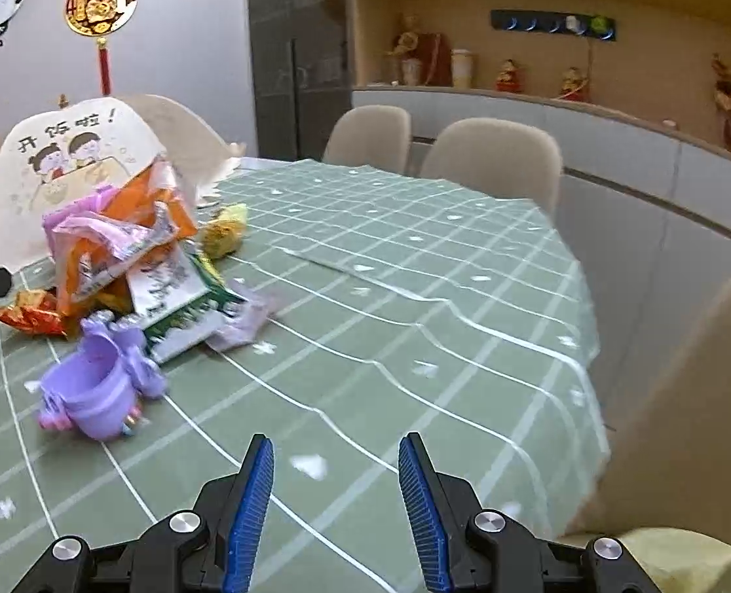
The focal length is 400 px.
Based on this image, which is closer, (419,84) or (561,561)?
(561,561)

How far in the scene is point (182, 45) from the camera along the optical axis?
1721 mm

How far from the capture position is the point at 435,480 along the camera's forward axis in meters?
0.09

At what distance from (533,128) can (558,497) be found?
91.4 cm

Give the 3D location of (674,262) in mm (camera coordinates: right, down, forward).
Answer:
(852, -124, 875)

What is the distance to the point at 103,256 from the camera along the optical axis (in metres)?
0.26

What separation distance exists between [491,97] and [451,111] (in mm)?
167

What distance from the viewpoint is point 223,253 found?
1.274 feet

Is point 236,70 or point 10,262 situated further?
point 236,70

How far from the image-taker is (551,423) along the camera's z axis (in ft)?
0.70

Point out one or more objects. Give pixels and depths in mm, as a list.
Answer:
- lilac toy cup (99, 390): 168 mm
- tabletop (466, 311): 311 mm
- white-and-green packet (177, 298): 247 mm

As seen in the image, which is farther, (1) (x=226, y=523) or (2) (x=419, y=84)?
(2) (x=419, y=84)

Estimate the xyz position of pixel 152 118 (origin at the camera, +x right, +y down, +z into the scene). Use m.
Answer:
(-0.461, -0.417, 0.758)

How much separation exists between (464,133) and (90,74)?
5.947ft

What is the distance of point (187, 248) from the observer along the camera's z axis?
0.915 ft

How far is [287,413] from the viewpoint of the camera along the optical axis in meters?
0.21

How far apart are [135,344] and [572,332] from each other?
0.30m

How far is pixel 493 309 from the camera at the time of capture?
0.31 m
